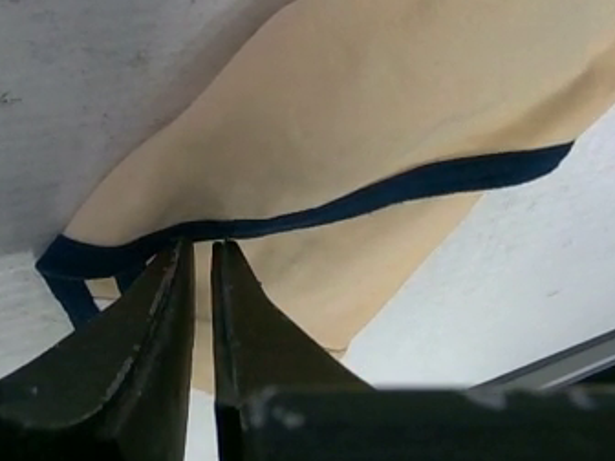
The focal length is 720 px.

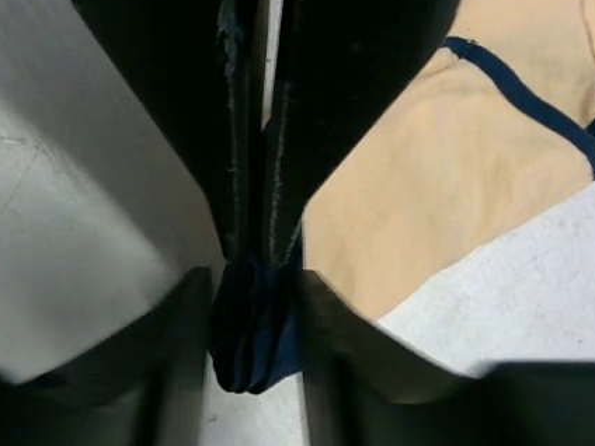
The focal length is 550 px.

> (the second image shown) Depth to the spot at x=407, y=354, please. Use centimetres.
8.9
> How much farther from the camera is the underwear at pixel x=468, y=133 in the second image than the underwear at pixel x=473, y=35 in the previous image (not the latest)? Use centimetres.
4.1
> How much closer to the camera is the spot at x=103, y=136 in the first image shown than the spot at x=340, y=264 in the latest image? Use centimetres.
5.2
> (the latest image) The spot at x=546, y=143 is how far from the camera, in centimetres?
20.9
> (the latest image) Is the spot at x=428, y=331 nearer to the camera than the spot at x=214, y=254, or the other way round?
spot at x=214, y=254
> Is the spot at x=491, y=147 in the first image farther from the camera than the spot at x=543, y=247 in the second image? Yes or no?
no
